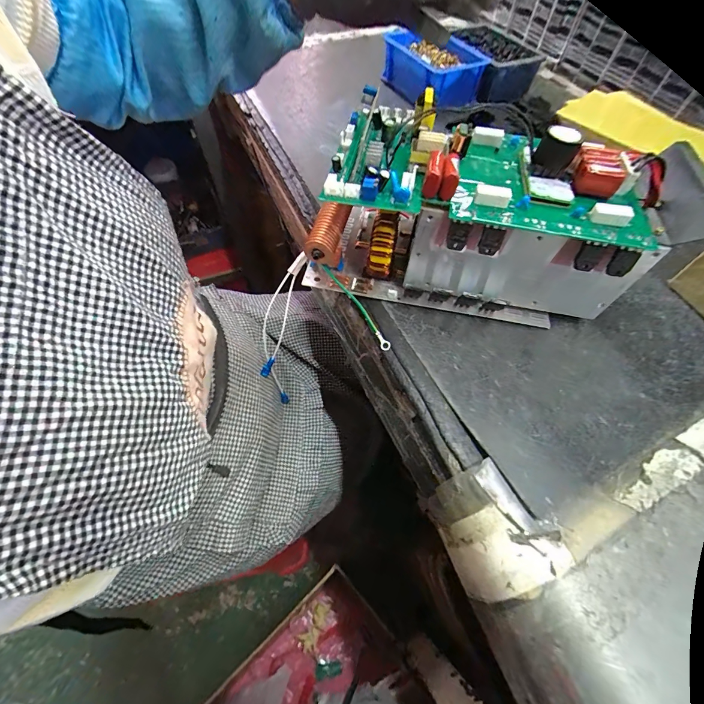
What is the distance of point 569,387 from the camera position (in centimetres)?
27.4

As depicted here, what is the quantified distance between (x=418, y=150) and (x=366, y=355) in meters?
0.166

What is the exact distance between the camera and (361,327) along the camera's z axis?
314mm

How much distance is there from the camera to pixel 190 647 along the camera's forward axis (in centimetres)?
76.7

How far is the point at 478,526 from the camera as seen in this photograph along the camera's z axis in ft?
0.726

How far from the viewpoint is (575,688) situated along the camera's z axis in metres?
0.181

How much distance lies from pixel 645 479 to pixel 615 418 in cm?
4.6

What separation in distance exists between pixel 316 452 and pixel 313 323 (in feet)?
0.543

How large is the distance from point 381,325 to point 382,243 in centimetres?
6.9

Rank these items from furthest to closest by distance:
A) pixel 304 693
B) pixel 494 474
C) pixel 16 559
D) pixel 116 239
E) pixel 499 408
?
pixel 304 693 → pixel 499 408 → pixel 494 474 → pixel 116 239 → pixel 16 559

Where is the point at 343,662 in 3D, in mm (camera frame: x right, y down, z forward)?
(-18, 679, 740)

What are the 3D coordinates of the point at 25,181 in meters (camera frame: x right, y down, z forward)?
(-0.149, -0.078, 0.155)

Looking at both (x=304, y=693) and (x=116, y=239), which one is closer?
(x=116, y=239)

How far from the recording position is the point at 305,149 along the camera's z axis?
460 mm

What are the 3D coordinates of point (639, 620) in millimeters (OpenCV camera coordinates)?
(161, 150, 189)

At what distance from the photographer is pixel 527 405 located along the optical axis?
0.263 meters

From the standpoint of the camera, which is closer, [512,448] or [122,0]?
[512,448]

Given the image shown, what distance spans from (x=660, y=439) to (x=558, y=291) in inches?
5.21

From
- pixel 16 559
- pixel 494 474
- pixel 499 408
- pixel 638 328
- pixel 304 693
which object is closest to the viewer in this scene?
pixel 16 559

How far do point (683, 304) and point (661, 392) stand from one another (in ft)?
0.387

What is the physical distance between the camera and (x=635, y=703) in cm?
17.2

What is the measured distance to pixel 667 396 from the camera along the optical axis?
275mm
